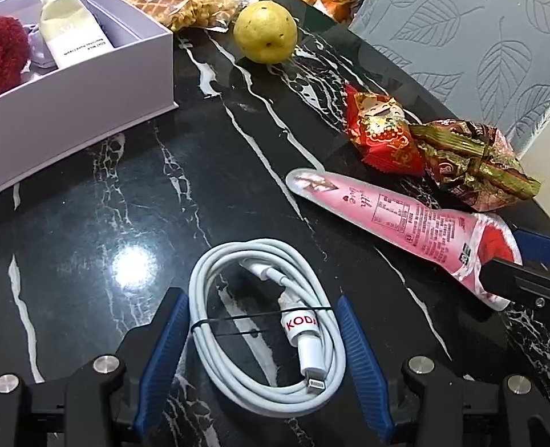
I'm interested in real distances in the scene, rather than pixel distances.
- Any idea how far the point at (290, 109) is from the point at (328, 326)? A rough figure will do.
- 0.17 m
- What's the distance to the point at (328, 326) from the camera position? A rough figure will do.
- 0.12 m
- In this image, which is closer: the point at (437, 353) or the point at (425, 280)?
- The point at (437, 353)
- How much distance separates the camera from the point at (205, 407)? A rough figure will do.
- 0.13 m
